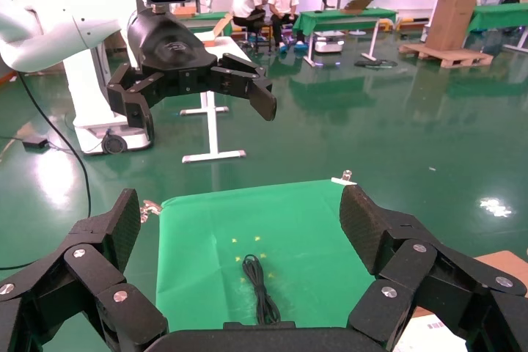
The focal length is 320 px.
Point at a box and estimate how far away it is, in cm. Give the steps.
Pixel: (442, 38)
Edges: (433, 18), (466, 28)
Size in the image = √((466 - 433)² + (28 - 18)²) = 34 px
Actual size ≈ 28.6 cm
Depth = focal length · actual size / size in the image = 320 · 28.6 / 34 = 269.2 cm
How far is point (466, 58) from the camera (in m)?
2.460
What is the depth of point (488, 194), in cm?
103.7
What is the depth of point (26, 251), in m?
0.965
